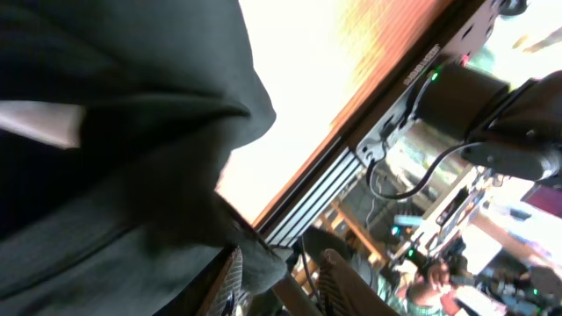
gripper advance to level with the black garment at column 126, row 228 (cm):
4
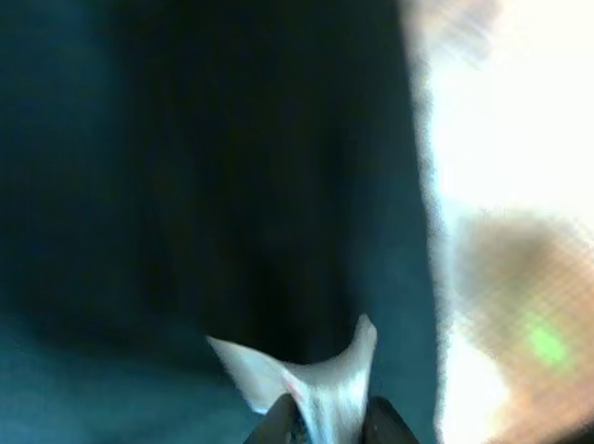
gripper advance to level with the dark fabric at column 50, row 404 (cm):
4
